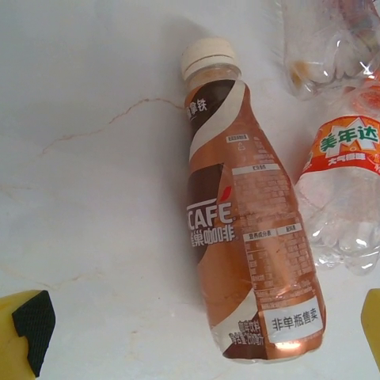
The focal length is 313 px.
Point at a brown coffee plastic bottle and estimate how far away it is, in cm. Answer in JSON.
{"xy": [245, 229], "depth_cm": 13.7}
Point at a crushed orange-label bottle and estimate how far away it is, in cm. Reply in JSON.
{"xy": [351, 182], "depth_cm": 17.3}
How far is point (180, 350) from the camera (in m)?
0.17
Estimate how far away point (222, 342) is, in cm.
14.0
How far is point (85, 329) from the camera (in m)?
0.15
